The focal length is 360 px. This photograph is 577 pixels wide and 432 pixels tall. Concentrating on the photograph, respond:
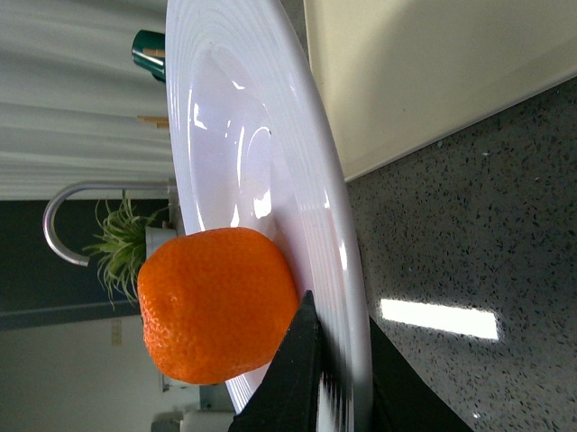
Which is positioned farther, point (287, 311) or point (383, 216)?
point (383, 216)

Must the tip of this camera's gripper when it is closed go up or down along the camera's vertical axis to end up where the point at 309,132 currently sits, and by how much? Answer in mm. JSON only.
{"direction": "up", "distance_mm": 39}

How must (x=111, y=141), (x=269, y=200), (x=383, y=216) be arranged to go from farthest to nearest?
(x=111, y=141)
(x=383, y=216)
(x=269, y=200)

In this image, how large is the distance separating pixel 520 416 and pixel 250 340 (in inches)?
5.77

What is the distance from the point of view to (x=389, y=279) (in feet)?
0.892

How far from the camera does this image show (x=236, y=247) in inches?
5.74

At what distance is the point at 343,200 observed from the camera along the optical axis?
6.5cm

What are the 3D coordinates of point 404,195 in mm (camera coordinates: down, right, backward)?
(-18, 82, -254)

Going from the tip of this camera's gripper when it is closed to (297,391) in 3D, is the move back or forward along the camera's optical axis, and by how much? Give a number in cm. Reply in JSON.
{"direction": "back", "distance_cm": 3.6}

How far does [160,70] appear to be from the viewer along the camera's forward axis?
0.595 metres

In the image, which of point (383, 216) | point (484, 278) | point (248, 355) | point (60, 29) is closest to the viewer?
point (248, 355)

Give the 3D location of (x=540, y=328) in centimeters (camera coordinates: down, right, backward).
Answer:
(5.0, 11.7, -16.6)

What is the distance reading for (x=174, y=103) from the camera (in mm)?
198

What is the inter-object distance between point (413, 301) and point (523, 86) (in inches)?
5.72

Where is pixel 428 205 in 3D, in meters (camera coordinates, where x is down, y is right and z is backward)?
(-0.010, 0.090, -0.232)

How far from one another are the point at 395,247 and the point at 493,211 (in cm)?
8.5

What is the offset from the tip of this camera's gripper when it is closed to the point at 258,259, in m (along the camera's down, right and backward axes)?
(-0.007, -0.020, -0.044)

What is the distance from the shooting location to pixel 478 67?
192 mm

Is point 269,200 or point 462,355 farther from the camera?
point 462,355

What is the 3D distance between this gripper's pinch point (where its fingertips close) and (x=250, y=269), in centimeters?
4.7

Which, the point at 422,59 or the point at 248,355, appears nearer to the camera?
the point at 248,355

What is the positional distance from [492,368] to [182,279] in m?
0.170

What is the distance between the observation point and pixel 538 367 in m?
0.167

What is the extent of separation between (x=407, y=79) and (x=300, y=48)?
20.2 centimetres

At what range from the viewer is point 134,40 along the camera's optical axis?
0.567 metres

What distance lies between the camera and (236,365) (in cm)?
13.6

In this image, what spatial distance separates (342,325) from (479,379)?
17.3 cm
